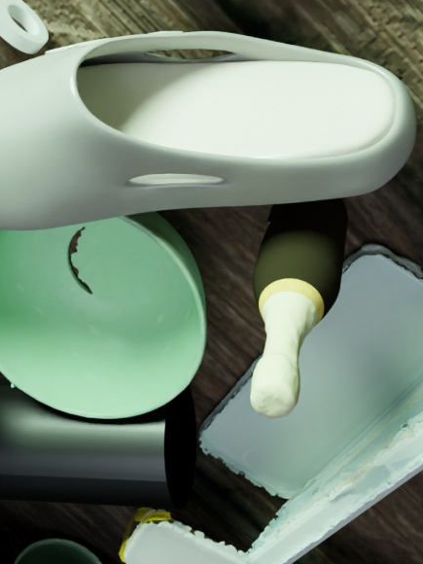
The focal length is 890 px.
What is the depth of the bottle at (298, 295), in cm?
45.6
